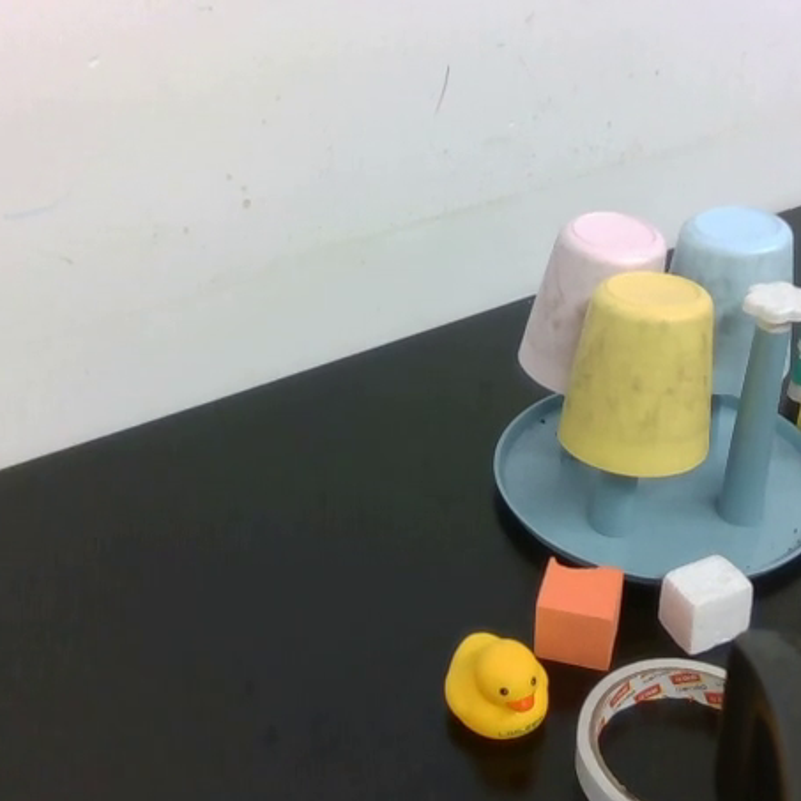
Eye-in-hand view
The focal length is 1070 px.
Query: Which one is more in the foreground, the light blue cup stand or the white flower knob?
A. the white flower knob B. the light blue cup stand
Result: A
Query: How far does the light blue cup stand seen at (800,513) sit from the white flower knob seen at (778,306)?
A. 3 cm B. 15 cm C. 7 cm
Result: B
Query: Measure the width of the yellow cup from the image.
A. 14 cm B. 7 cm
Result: B
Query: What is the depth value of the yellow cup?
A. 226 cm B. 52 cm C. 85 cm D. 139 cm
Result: B
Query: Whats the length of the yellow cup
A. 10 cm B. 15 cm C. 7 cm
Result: A
